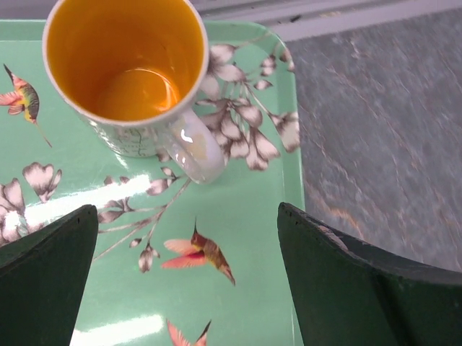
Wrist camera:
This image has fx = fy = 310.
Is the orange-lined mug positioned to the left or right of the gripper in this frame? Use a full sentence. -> In this image, the orange-lined mug sits on the gripper's left.
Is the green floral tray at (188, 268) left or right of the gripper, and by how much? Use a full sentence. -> Seen from the wrist camera, the green floral tray is offset from the fingertips by 1 mm to the right.
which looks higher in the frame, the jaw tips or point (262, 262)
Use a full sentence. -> The jaw tips are higher in the frame.
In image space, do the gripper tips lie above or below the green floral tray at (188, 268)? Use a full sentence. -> In the picture, the gripper tips are above the green floral tray at (188, 268).
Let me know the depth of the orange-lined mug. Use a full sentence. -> The orange-lined mug is at a depth of 239 mm.
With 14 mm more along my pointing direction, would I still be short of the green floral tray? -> yes
